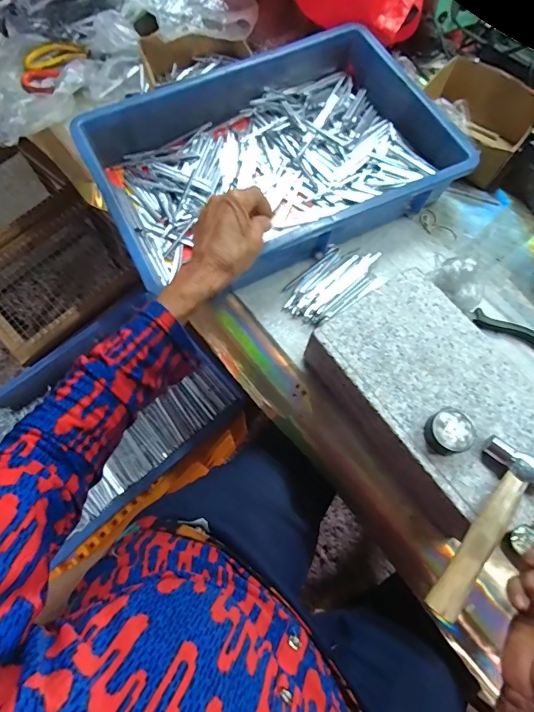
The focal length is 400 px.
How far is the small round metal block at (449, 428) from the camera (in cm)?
36.0
